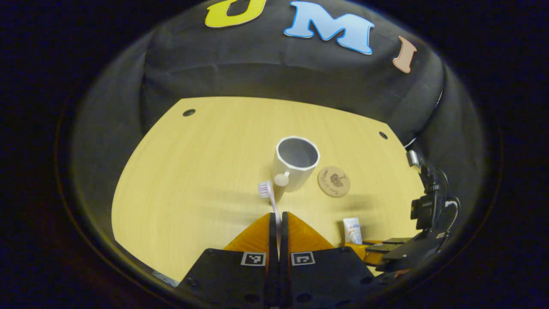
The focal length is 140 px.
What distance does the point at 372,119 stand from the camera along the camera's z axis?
60.7 centimetres

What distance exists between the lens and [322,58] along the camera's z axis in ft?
1.35

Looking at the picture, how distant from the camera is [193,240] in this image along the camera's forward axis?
0.621ft

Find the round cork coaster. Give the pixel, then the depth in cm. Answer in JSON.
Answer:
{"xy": [333, 181], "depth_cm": 31.8}

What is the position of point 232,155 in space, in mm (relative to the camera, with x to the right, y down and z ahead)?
(-109, -7, 342)

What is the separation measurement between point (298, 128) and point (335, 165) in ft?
0.62

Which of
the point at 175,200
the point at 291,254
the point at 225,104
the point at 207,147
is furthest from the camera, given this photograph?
the point at 225,104

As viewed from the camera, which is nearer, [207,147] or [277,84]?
[207,147]

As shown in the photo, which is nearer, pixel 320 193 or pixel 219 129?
pixel 320 193

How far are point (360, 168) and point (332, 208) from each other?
0.18 m

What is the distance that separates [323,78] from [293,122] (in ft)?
0.99

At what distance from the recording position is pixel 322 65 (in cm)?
44.4

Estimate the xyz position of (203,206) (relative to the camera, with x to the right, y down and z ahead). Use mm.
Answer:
(-150, 116, 242)

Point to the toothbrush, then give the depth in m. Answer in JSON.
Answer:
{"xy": [269, 195], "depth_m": 0.146}

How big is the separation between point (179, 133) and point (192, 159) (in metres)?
0.16

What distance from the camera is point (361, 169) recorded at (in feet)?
1.19

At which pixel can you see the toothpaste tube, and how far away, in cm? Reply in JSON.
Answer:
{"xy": [353, 230], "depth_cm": 20.2}

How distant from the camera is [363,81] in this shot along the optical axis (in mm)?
460

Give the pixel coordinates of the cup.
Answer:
(296, 162)

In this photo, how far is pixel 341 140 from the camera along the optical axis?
1.427 ft

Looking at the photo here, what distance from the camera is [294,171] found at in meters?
0.22
